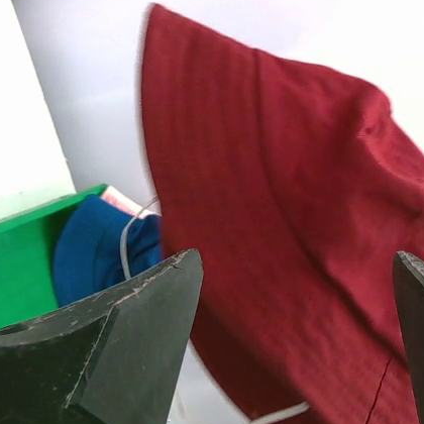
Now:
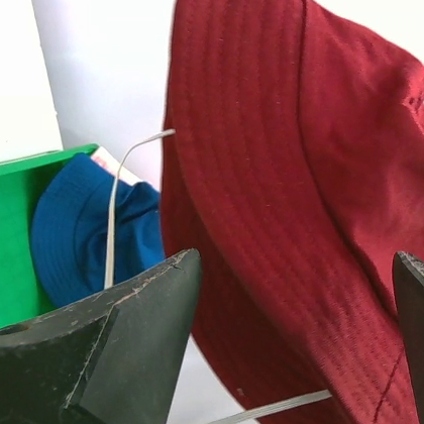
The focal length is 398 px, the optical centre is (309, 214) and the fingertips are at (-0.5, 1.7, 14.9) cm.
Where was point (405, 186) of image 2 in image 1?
[370, 213]
